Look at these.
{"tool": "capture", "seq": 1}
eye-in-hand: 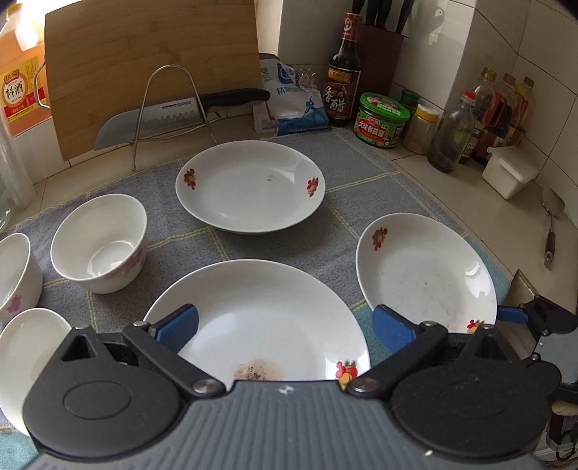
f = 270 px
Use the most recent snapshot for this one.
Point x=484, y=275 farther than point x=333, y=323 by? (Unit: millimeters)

41 millimeters

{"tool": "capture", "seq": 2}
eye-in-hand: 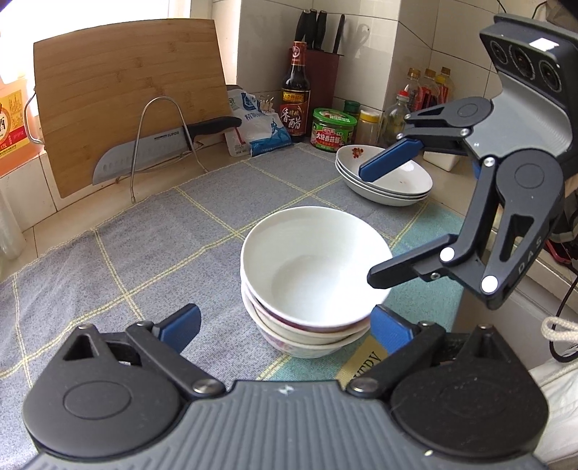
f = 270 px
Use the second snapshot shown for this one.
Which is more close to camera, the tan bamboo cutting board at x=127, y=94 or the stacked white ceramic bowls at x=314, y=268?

The stacked white ceramic bowls

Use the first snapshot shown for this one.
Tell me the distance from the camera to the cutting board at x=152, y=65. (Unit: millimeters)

303 millimeters

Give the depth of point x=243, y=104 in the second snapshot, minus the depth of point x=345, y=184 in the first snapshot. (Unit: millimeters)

131 millimeters

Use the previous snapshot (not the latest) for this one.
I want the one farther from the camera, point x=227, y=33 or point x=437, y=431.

Point x=227, y=33

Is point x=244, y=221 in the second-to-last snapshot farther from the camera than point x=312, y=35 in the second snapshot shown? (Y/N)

N

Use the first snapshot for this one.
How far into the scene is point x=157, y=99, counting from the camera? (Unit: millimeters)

332 millimeters

